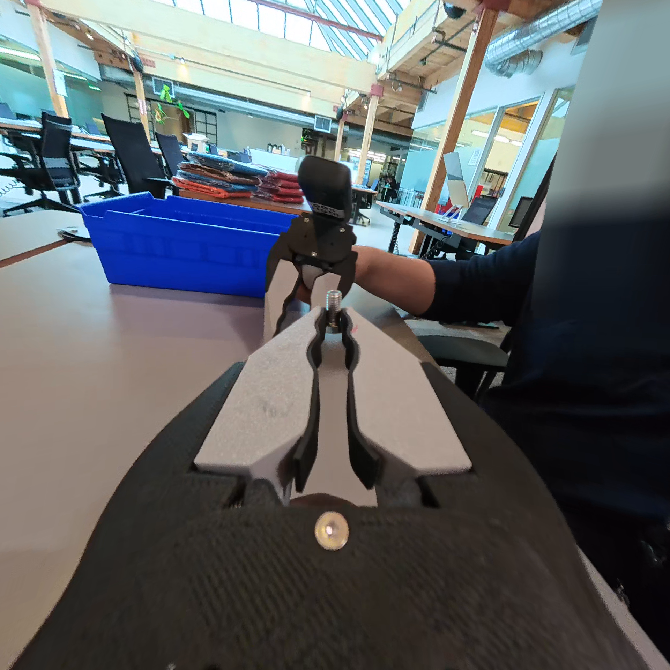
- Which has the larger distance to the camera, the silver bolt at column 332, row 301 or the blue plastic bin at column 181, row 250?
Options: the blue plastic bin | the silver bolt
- the blue plastic bin
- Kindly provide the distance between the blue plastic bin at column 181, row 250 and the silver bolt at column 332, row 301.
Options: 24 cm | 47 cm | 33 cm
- 33 cm
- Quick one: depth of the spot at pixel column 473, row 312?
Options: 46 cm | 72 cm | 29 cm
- 46 cm
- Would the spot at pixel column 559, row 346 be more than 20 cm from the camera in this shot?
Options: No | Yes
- Yes
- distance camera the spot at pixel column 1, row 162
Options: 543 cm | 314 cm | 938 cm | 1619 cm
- 314 cm
